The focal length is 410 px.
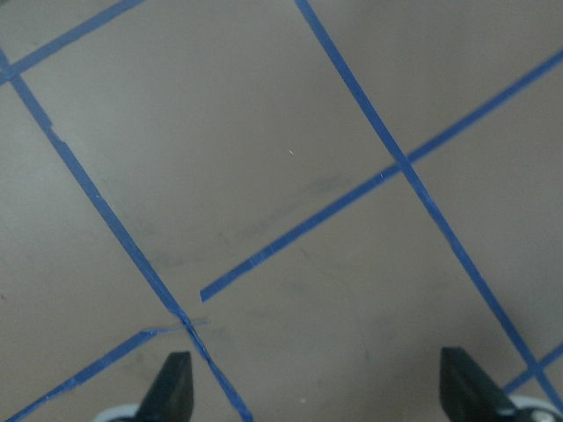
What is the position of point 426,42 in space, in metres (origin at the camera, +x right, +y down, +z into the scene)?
(0.129, -0.153, 0.367)

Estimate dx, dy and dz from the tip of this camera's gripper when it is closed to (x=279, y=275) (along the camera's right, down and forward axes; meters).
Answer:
(-0.015, -0.003, 0.196)

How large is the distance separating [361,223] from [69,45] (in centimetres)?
28.9

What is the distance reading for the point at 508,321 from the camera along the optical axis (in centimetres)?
37.8

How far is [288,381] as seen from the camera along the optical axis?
35.8 centimetres

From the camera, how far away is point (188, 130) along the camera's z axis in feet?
1.139

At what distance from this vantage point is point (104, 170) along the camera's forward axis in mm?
341

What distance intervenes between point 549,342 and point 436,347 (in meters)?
0.111

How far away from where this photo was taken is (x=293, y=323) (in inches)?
14.10

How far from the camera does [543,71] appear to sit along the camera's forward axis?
378 mm

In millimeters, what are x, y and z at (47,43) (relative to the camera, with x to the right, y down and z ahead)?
(-194, -139, 334)

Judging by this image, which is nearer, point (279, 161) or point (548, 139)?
point (279, 161)

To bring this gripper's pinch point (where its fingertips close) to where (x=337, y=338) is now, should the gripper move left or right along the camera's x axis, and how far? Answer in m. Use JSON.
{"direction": "right", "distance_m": 0.036}

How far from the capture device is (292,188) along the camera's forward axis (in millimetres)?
357

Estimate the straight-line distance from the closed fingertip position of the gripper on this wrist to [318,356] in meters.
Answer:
0.213

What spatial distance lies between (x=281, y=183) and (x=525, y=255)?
0.780 ft

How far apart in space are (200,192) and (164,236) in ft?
0.158

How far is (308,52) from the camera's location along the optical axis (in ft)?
1.169

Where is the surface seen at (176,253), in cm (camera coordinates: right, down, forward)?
(-9.0, 3.5, 34.7)

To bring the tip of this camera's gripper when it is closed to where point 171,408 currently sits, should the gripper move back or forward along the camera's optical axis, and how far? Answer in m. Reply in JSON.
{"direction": "back", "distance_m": 0.040}

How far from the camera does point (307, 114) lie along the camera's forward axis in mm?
357

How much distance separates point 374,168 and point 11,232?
1.018ft

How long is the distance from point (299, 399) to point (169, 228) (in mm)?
188

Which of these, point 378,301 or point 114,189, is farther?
point 378,301
